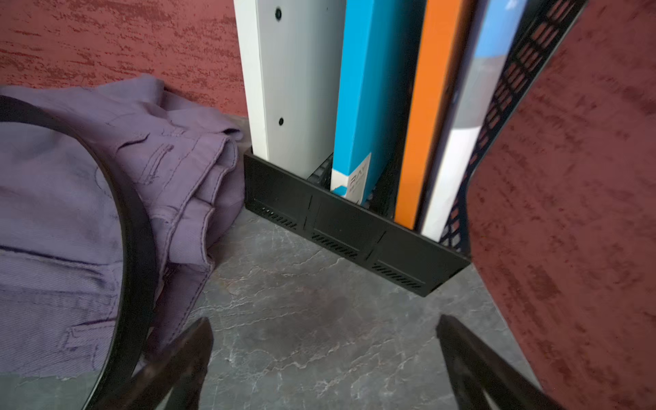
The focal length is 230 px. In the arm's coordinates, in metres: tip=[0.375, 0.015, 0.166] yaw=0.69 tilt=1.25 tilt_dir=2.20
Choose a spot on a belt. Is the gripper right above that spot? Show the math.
Belt: at (138, 230)
Where the gripper would land: (292, 392)
Offset right in the picture ≈ -0.141 m
Offset up in the picture ≈ 0.084 m
Picture right, in the arm's axes = (cos(yaw), sin(yaw)) = (cos(0.69), sin(0.69)) = (0.771, 0.637)
Picture up, in the arm's axes = (-sin(yaw), cos(yaw)) = (-0.637, 0.771)
Move = offset right × picture right + offset up × picture up = -0.141 × (0.771, 0.637) + 0.084 × (-0.637, 0.771) = (-0.162, -0.025) m
New position = tip + move = (0.375, 0.015) + (-0.162, -0.025) = (0.213, -0.010) m
Distance to move = √((-0.162)² + (-0.025)²) = 0.164 m
Lined up (within 0.02 m)? 0.164 ≥ 0.02, so no
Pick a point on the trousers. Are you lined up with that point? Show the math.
Trousers: at (53, 213)
Where the gripper would land: (292, 392)
Offset right in the picture ≈ -0.213 m
Offset up in the picture ≈ 0.093 m
Picture right, in the arm's axes = (cos(yaw), sin(yaw)) = (cos(0.69), sin(0.69)) = (0.771, 0.637)
Picture up, in the arm's axes = (-sin(yaw), cos(yaw)) = (-0.637, 0.771)
Move = offset right × picture right + offset up × picture up = -0.213 × (0.771, 0.637) + 0.093 × (-0.637, 0.771) = (-0.223, -0.064) m
New position = tip + move = (0.375, 0.015) + (-0.223, -0.064) = (0.152, -0.049) m
Distance to move = √((-0.223)² + (-0.064)²) = 0.232 m
Lined up (within 0.02 m)? 0.232 ≥ 0.02, so no
